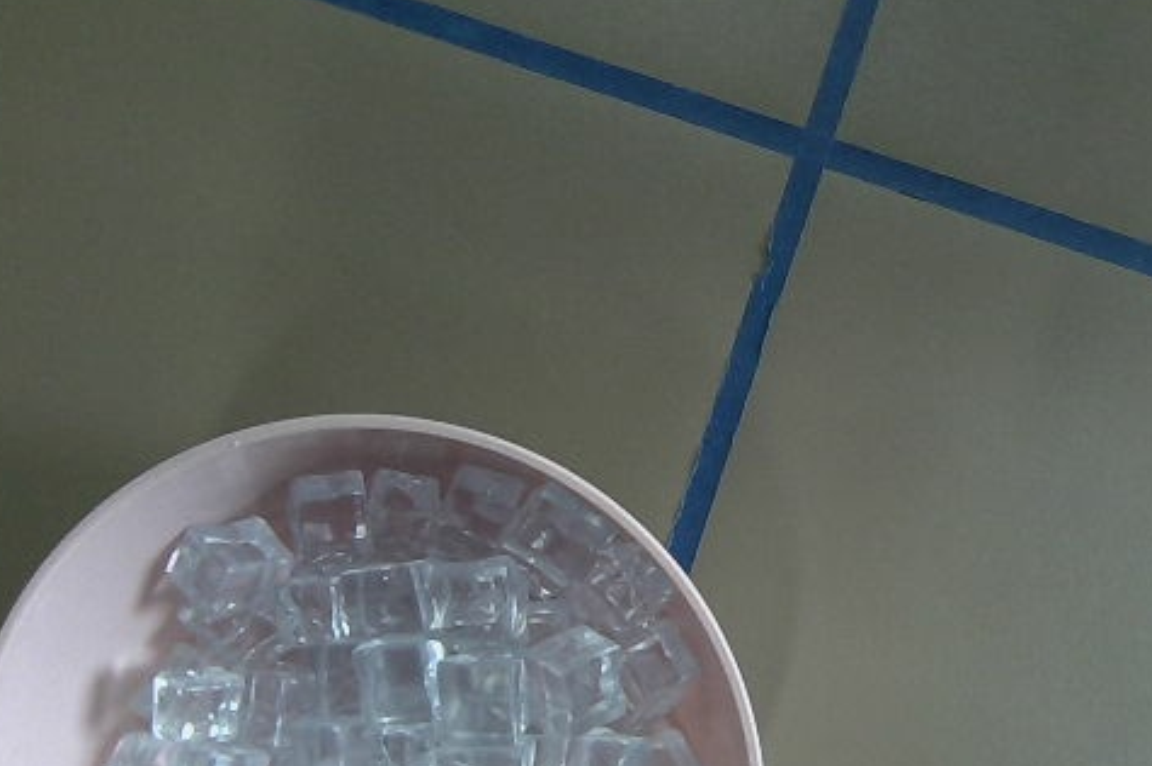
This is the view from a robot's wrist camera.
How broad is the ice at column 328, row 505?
I'd put it at 2.1 cm.
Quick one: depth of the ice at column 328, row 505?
About 32.4 cm.
